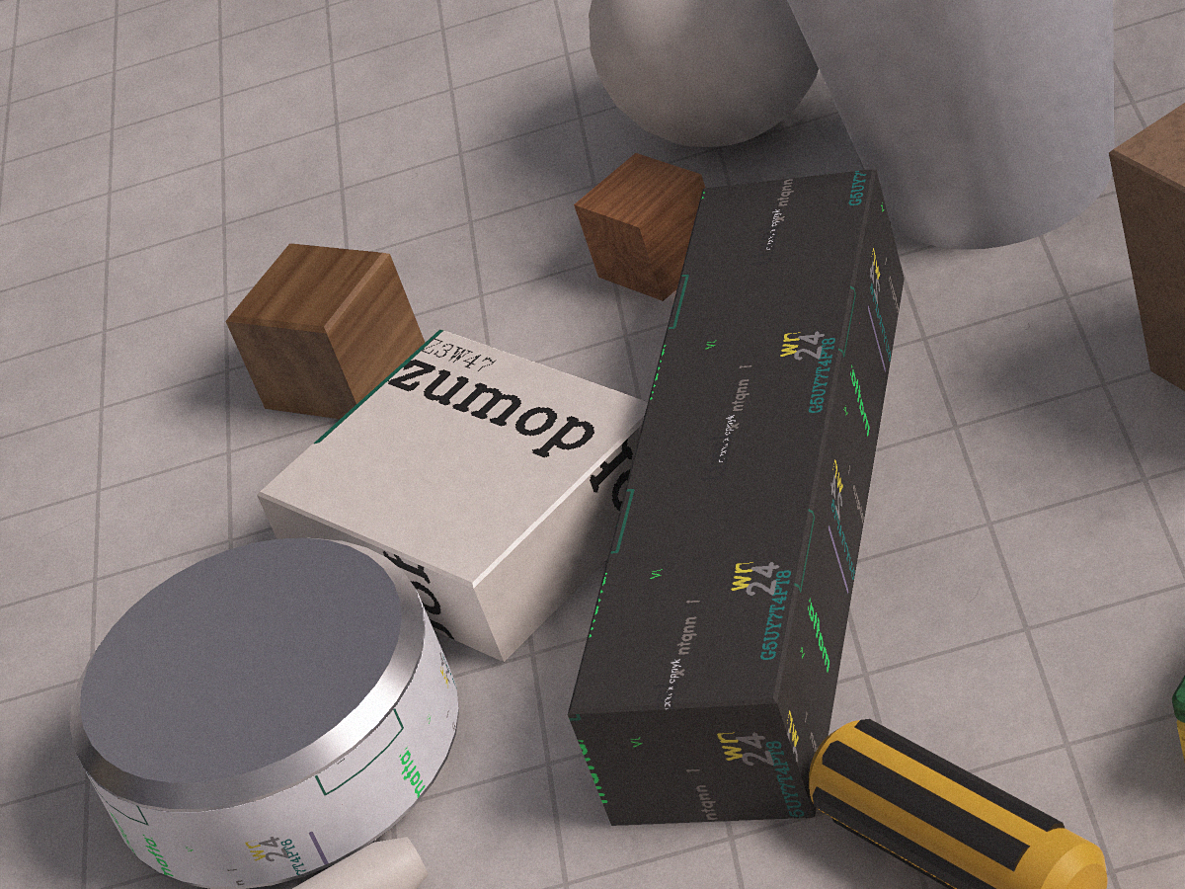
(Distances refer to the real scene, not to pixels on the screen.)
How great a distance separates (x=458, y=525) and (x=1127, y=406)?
162mm

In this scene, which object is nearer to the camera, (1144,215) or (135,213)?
(1144,215)

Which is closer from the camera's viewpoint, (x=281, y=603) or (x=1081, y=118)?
(x=281, y=603)

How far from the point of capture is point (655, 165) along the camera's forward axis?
2.523 feet

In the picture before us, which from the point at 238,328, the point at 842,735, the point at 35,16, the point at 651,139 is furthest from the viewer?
the point at 35,16

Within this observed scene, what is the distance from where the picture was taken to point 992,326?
71.9 centimetres

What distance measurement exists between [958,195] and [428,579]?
6.85 inches

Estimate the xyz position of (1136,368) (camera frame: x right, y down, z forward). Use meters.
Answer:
(0.132, -0.018, 0.691)

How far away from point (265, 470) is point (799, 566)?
0.19 metres

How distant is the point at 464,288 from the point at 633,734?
224 millimetres

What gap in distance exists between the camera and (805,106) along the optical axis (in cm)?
81.7

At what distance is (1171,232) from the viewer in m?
0.64

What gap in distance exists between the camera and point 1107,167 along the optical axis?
2.450 feet

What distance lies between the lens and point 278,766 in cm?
61.6

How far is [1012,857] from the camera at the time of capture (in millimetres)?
558

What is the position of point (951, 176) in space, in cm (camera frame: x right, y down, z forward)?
(9.1, -6.8, 72.6)

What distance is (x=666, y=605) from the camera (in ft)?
2.02
